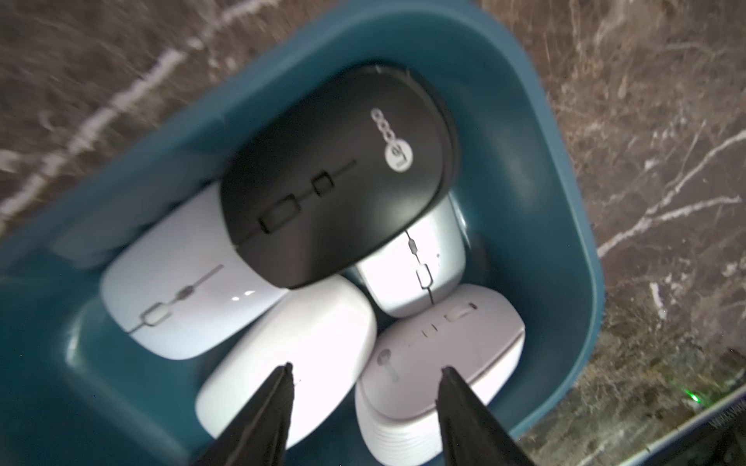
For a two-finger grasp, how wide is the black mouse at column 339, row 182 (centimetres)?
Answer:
about 5.7 centimetres
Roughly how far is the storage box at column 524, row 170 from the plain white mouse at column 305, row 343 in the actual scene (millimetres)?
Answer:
about 117 millimetres
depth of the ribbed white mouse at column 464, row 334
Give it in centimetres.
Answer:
about 12.7 centimetres
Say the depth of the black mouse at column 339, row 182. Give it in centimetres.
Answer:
about 9.1 centimetres
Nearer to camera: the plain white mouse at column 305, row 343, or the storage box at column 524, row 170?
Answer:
the storage box
